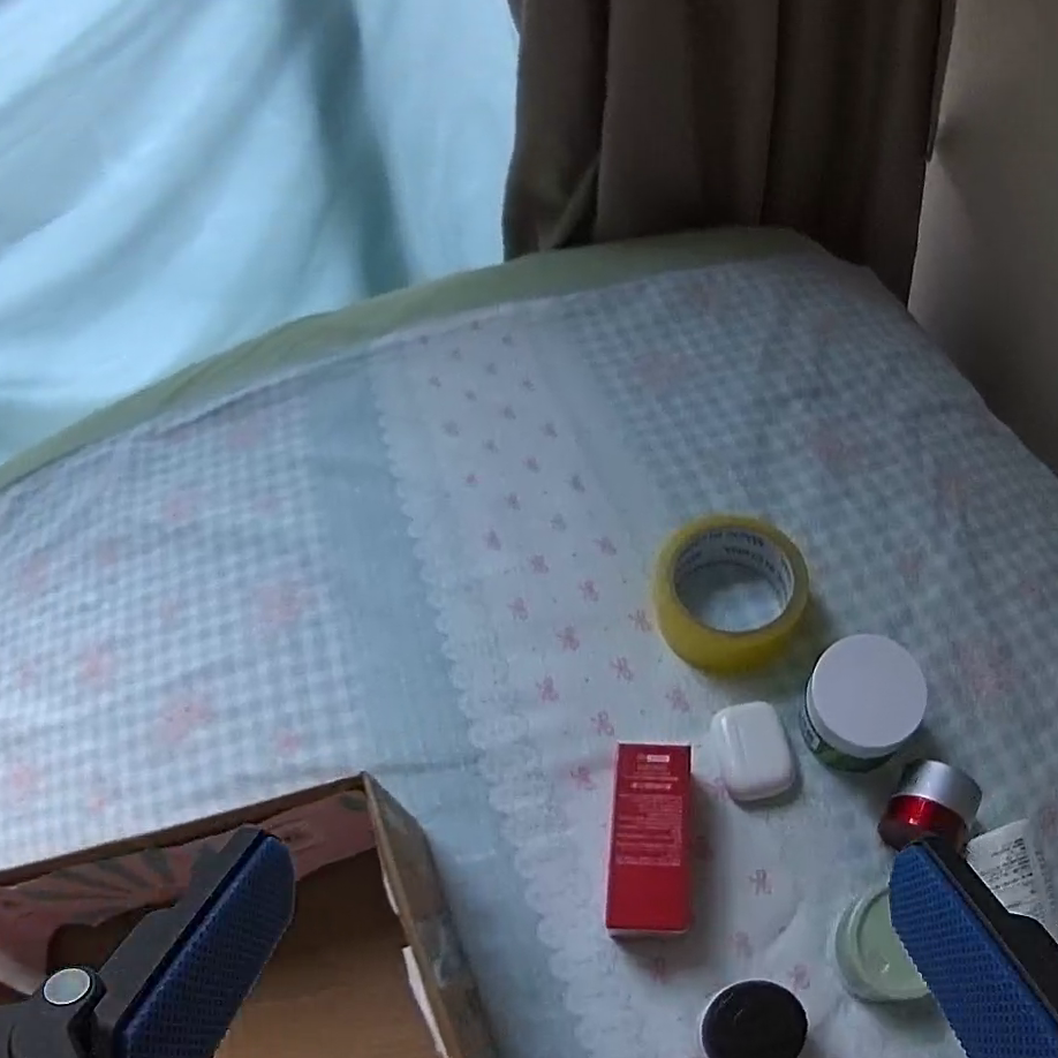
(1) Reply with right or left: which side of the red carton at (649, 838) is the cardboard box at (361, 1036) on in the image?
Solution: Left.
(2) Based on the photo, is the red carton at (649, 838) narrow enough to grip with fingers that open to 0.073 m?
Solution: Yep.
(3) Image-space vertical direction needed to move the red carton at (649, 838) onto the cardboard box at (361, 1036): up or down?
Solution: Down.
